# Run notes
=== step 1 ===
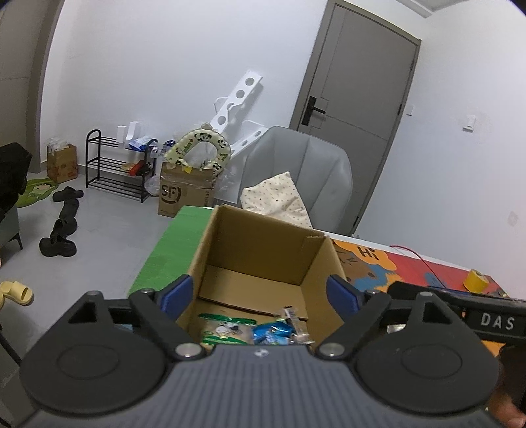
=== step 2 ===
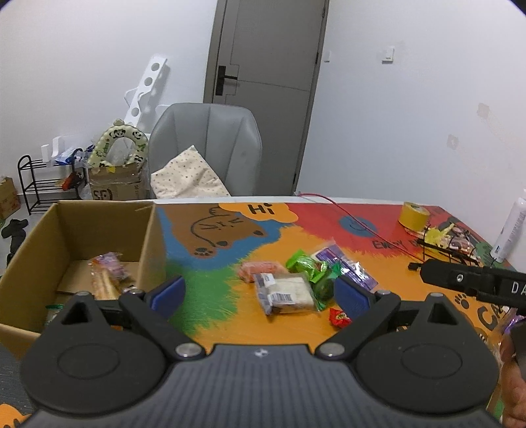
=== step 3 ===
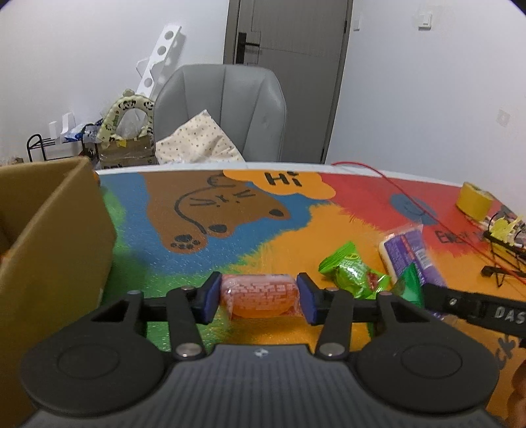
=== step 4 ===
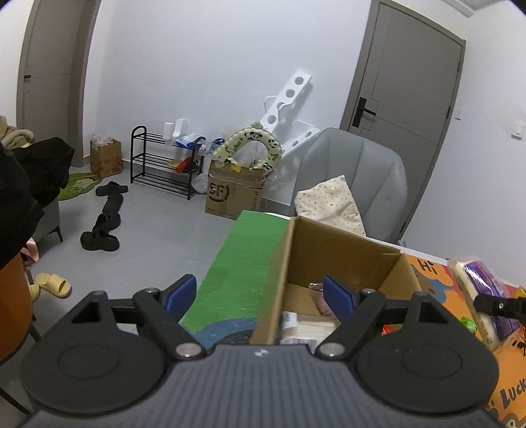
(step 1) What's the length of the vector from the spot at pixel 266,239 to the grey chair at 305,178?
79.4 cm
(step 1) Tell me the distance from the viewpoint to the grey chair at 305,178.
107.4 cm
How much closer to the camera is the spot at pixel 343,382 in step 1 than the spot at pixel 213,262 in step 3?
17.2 cm
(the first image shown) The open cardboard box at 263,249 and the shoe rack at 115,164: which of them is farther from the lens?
The shoe rack
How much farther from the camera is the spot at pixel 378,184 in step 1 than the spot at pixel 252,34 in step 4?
47.6 cm
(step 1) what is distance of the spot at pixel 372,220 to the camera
192.9 cm
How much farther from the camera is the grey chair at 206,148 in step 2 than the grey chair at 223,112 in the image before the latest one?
17.2 cm
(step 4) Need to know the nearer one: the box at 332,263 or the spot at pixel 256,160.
The box at 332,263
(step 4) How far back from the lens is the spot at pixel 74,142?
188.8 cm
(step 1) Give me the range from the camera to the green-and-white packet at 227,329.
23.3 cm
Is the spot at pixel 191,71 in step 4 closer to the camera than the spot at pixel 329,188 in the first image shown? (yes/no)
No
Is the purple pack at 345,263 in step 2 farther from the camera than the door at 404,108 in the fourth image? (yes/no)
No
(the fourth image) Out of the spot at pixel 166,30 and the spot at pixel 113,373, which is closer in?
The spot at pixel 113,373
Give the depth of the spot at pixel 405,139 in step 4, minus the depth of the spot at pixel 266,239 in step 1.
128.4 cm
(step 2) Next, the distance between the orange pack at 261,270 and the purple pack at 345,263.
12.7 cm
